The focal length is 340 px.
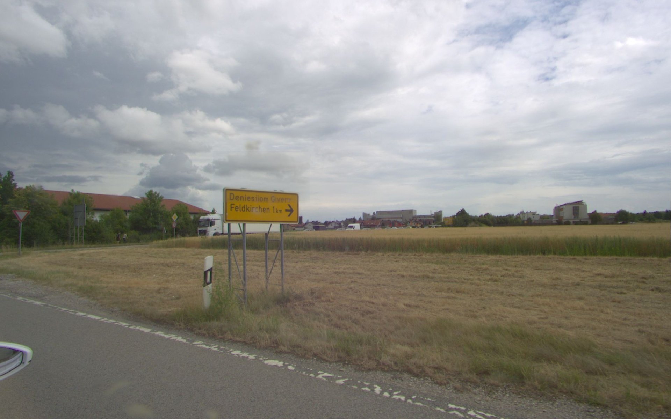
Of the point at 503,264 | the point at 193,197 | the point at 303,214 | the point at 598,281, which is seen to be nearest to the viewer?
the point at 193,197

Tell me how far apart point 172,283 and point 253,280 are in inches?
93.4

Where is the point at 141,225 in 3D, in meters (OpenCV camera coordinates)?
(-31.50, 1.50, 55.58)

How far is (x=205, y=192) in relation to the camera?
667 centimetres

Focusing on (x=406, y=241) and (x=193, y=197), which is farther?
(x=406, y=241)

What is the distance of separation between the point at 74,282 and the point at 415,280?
380 inches

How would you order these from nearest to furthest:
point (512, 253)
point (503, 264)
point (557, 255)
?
point (503, 264)
point (557, 255)
point (512, 253)

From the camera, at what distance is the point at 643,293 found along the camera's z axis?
7862 millimetres

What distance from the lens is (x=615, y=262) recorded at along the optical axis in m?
13.8

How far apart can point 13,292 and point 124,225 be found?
4975 centimetres

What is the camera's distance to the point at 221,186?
6740mm

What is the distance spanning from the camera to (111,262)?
16827 millimetres

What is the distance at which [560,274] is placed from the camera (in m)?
10.4

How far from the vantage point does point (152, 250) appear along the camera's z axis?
25.1 meters

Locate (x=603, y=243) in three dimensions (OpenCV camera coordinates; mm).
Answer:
(13119, 1282, 16854)

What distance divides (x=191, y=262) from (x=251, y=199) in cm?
1086

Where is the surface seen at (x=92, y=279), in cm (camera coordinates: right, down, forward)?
(-770, 192, 1084)

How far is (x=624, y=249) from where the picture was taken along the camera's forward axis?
16.3 meters

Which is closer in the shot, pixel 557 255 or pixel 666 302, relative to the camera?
pixel 666 302

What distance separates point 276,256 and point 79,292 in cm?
1022

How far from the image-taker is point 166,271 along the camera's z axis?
13.1 meters

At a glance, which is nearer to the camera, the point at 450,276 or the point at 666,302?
the point at 666,302

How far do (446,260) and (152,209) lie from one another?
51.8 metres
